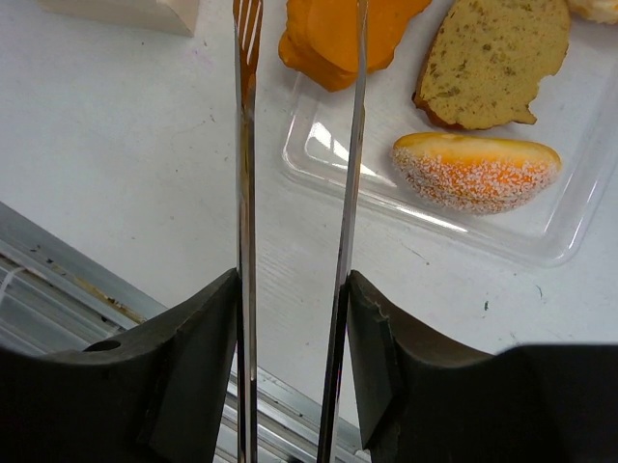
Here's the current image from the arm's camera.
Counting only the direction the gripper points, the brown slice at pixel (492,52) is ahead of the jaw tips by 18.9 cm.
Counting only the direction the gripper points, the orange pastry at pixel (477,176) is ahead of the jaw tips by 10.1 cm.
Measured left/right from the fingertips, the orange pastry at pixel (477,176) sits 11.3 cm right.
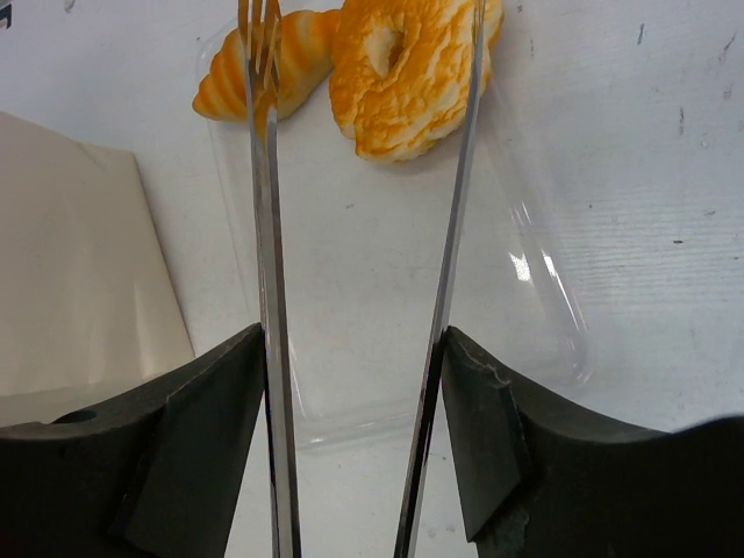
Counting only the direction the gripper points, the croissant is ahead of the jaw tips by 28.8 cm.
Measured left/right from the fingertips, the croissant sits 4.4 cm left.
